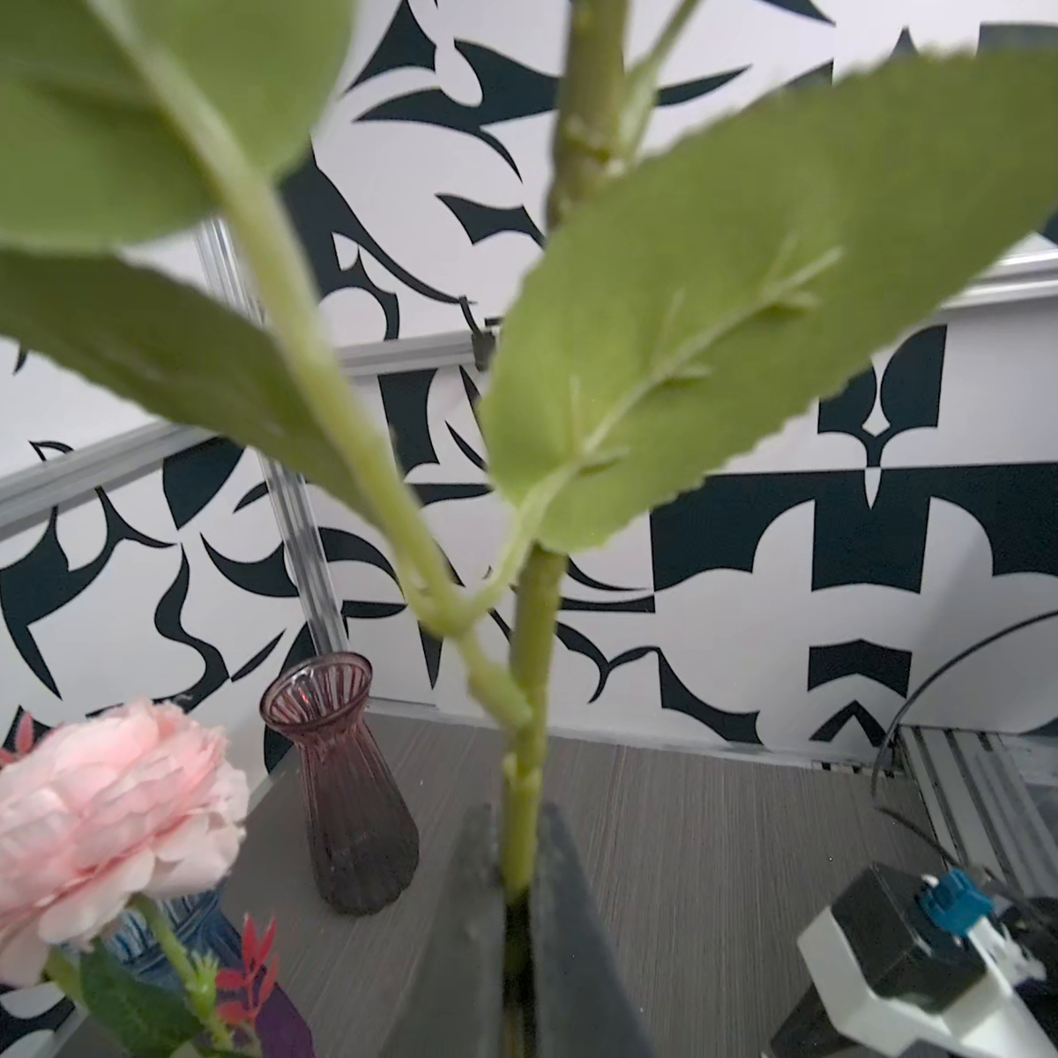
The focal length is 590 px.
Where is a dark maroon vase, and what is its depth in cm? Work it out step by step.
Position in the image: (347, 787)
Edges: (307, 660), (378, 910)
Apparent size = sqrt((378 - 307)**2 + (910 - 660)**2) = 260 px
True size ~ 22.8 cm
Depth = focal length * true size / apparent size = 590 * 22.8 / 260 = 51.7 cm
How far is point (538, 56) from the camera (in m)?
0.54
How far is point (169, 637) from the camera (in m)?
0.65
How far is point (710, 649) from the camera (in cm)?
69.6
